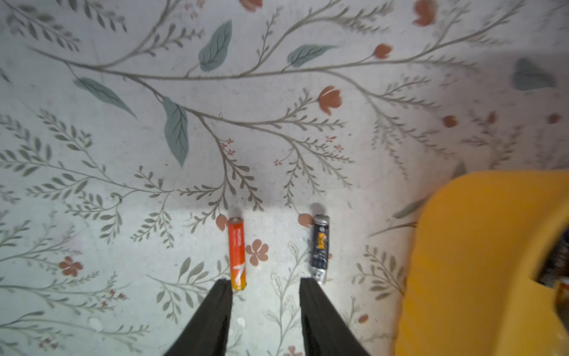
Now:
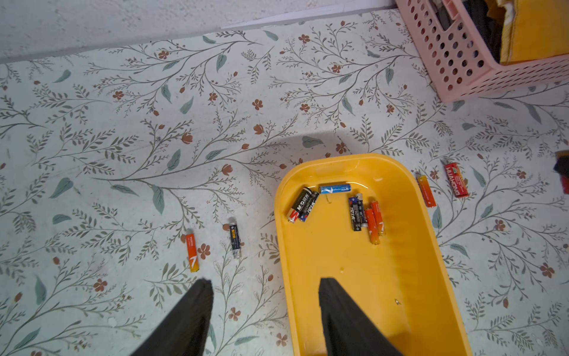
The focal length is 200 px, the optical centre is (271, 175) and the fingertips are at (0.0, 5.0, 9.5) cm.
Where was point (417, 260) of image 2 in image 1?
out of view
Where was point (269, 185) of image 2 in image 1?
[409, 158]
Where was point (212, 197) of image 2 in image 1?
[289, 154]
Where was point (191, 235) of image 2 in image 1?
[239, 223]
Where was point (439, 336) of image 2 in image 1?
out of view
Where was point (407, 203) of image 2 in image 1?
out of view
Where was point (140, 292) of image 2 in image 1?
[140, 292]
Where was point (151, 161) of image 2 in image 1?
[163, 37]
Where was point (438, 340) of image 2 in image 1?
out of view
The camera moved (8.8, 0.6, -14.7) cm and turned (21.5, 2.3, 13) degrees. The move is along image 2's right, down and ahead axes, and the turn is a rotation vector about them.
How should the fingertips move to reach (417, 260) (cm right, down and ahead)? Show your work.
Match in image 1: out of view, so can't triangulate
Estimated depth ≈ 22.5 cm
Right of the camera ≈ 16.6 cm
Down from the camera ≈ 9.0 cm
From the fingertips = (right, down, depth) − fingertips = (16.6, 9.0, 22.5) − (0.0, 5.0, 9.5) = (16.6, 4.0, 13.0) cm
Would the fingertips close on that exact spot? no
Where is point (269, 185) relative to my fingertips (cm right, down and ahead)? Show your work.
Match in image 1: (409, 158)
Lens distortion: small
Corrected for the turn = (409, 158) rotated by (-21.5, -2.3, -13) degrees = (400, 203)
Disparity in x = 400 − 269 = 131 px
Pixels from centre = 400 − 271 = 129 px
Depth = (focal length × move right − pixels from centre × move ahead) ÷ disparity = (200 × 8.8 − 129 × (-14.7)) ÷ 131 = (1760 − (-1896.3)) ÷ 131 = 3656.3 ÷ 131 = 27.9 cm
Right of the camera = (x − centre x) × depth ÷ focal length = (269 − 271) × 27.9 ÷ 200 = -0.3 cm
Down from the camera = (y − centre y) × depth ÷ focal length = (185 − 175) × 27.9 ÷ 200 = 1.4 cm
From the fingertips = (right, down, depth) − fingertips = (-0.3, 1.4, 27.9) − (0.0, 5.0, 9.5) = (-0.3, -3.6, 18.4) cm
Would the fingertips close on that exact spot? no
